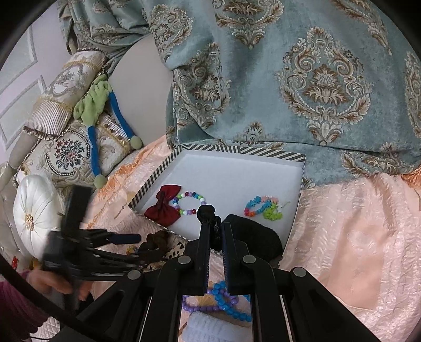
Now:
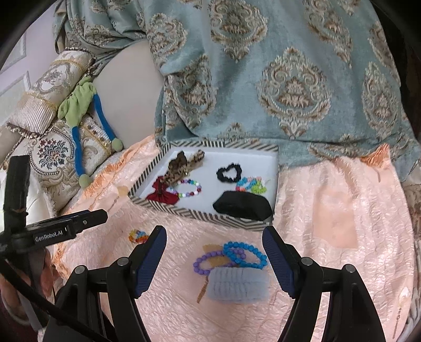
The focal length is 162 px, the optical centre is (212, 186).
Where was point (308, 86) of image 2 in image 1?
[341, 76]
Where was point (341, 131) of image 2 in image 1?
[382, 138]
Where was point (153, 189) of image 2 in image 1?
[155, 201]
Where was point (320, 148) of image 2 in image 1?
[356, 159]
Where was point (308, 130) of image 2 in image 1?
[342, 135]
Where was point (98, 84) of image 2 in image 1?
[112, 82]
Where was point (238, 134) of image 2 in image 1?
[257, 137]
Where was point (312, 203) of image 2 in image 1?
[337, 240]
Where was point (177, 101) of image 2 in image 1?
[186, 98]
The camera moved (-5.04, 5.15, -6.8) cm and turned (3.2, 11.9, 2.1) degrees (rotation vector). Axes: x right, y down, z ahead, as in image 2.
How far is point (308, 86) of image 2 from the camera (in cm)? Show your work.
Match in image 1: (341, 76)
Lens distortion: too large to triangulate
Depth by eye ≈ 31.1 cm
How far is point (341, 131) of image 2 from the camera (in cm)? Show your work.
Match in image 1: (382, 138)
Lens distortion: too large to triangulate
Depth by eye ≈ 31.7 cm
